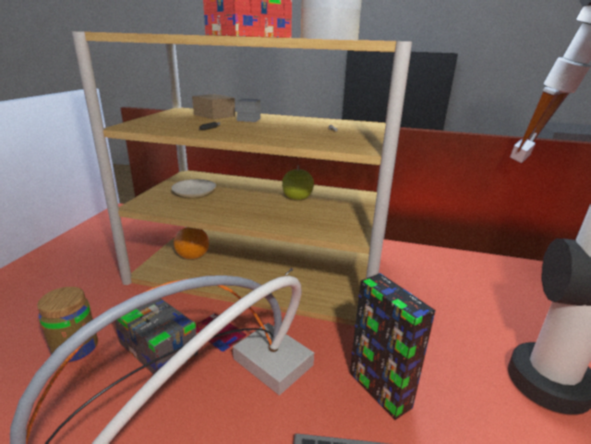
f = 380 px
spatial distance the jar near [66, 318] to pixel [94, 443] (centimetres):
24
the jar near [66, 318] camera depth (centimetres):
55
more remote of the box near [390, 343] and the block near [523, 152]:
block
farther target (pixel [476, 141], pixel [94, 443]):
pixel [476, 141]
real distance the box near [390, 343] to the block near [523, 152] (centimetres):
55
